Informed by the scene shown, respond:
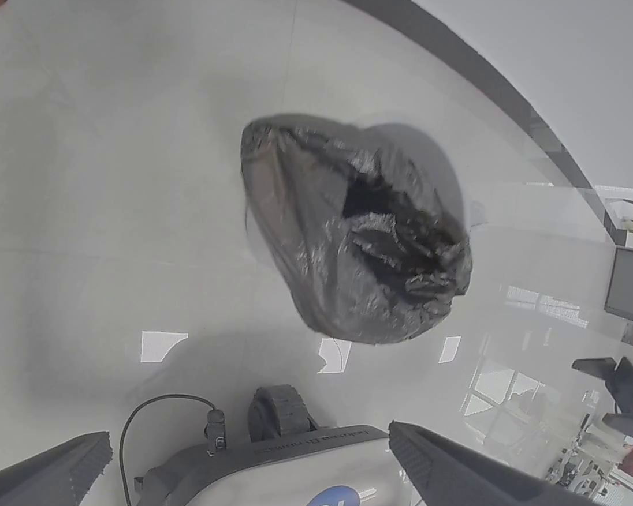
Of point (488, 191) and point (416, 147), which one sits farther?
point (488, 191)

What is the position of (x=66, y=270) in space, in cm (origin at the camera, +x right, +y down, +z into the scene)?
(-34.1, 1.8, 32.0)

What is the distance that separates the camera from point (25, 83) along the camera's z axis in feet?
0.843

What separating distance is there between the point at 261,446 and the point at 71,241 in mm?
380

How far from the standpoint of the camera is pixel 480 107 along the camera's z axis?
71.8cm

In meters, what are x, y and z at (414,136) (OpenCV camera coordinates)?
(0.100, -0.115, 0.294)

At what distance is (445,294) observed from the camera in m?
0.334

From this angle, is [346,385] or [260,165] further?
[346,385]

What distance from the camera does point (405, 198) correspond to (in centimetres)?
25.8

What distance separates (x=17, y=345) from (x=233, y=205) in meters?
0.400

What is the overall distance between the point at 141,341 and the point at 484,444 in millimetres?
1405

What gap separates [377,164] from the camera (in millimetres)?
236

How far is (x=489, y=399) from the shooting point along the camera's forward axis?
990mm

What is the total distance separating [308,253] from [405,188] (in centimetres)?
9.8

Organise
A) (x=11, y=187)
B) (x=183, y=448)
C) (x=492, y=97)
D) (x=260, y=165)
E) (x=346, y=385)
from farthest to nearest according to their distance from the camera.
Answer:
(x=492, y=97)
(x=346, y=385)
(x=183, y=448)
(x=11, y=187)
(x=260, y=165)

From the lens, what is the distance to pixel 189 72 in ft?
1.241

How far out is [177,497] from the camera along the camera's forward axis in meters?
0.266

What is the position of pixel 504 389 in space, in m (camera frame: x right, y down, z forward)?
(0.761, 0.500, 1.042)

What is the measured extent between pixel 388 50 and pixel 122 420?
84.9cm

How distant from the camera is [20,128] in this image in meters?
0.264

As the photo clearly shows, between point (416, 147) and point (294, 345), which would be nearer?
point (416, 147)

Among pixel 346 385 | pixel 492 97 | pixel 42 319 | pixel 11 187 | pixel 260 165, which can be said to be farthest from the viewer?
pixel 492 97

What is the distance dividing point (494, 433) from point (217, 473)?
4.424 feet
